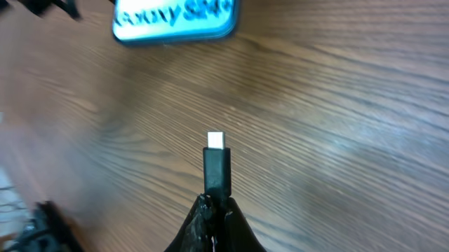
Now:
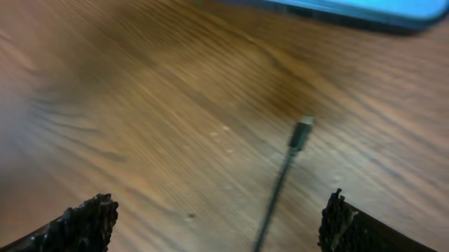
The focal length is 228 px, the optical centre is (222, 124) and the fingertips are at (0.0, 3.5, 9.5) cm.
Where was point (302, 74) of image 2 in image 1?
[279, 48]
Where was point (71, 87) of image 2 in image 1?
[123, 113]
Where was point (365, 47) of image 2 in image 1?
[321, 8]
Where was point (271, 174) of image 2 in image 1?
[275, 133]
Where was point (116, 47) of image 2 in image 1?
[143, 75]
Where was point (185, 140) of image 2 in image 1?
[208, 126]
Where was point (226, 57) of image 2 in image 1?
[219, 54]
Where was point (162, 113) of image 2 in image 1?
[186, 111]
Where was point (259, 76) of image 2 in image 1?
[247, 61]
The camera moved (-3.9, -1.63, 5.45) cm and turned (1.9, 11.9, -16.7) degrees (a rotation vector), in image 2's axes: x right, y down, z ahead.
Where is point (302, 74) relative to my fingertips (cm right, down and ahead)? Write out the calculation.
Same point in image 1: (279, 48)
Lens distortion: small
Corrected for the turn = (279, 48) rotated by (-1.9, -11.9, 16.7) degrees = (248, 71)
Disparity in x = 248 - 302 = -54 px
Pixels from centre = 248 - 222 = 26 px
Depth = (focal length × move right - pixels from centre × move ahead) / disparity = (228 × (-3.9) - 26 × 5.45) / (-54) = (-889.2 - 141.7) / (-54) = -1030.9 / (-54) = 19.1 cm
Right of the camera = (x - centre x) × depth / focal length = (302 - 222) × 19.1 / 228 = 6.7 cm
Down from the camera = (y - centre y) × depth / focal length = (74 - 124) × 19.1 / 228 = -4.2 cm
From the fingertips = (right, down, depth) - fingertips = (6.7, -4.2, 19.1) - (0.0, 3.5, 9.5) = (6.7, -7.7, 9.6) cm
Would closing now pinch that exact spot? no
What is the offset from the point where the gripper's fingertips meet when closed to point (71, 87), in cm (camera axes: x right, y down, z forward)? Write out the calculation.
Same point in image 1: (123, 113)
Lens distortion: small
Corrected for the turn = (123, 113) rotated by (-1.9, -11.9, 16.7) degrees = (69, 81)
Disparity in y = 81 - 87 = -6 px, too small to triangulate
Depth by eye ≈ 26.0 cm
Right of the camera ≈ -17.4 cm
Down from the camera ≈ -4.4 cm
From the fingertips = (right, down, depth) - fingertips = (-17.4, -4.4, 26.0) - (0.0, 3.5, 9.5) = (-17.4, -7.9, 16.5) cm
Would closing now pinch that exact spot? no
